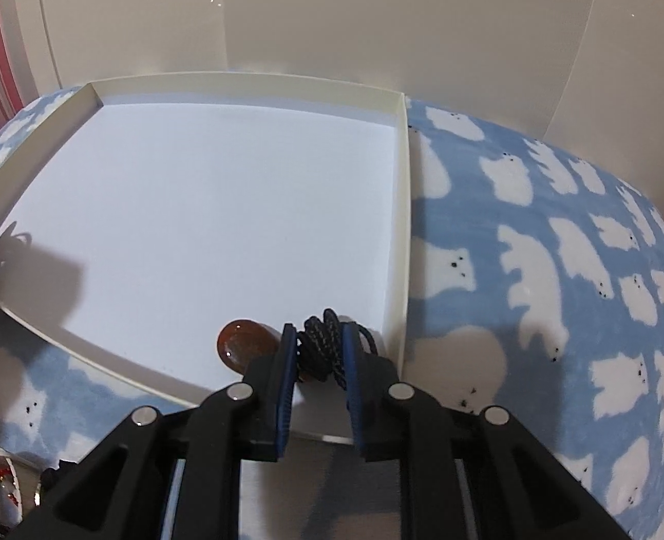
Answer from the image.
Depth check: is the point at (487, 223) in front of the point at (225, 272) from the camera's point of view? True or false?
false
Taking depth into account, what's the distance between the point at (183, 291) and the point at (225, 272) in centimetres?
approximately 2.5 centimetres
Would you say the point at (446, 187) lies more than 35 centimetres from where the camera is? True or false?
false
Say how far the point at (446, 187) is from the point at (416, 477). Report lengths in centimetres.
approximately 20.1 centimetres
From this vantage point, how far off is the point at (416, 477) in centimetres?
approximately 5.1 centimetres
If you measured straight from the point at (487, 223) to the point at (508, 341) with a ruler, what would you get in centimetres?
approximately 8.6 centimetres
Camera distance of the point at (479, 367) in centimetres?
approximately 14.3 centimetres
